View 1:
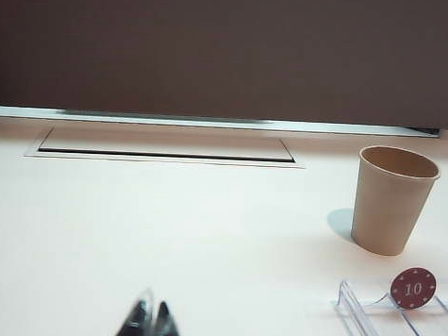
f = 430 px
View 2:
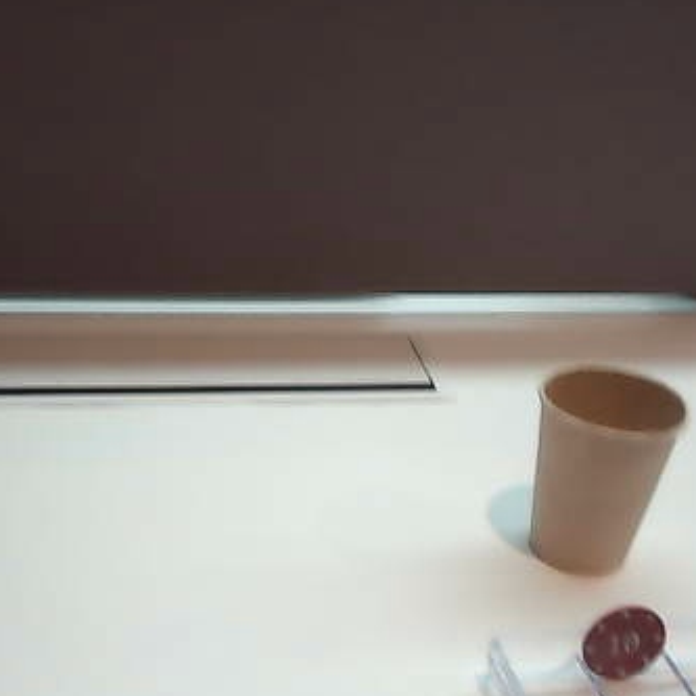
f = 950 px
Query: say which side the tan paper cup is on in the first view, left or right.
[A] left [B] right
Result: B
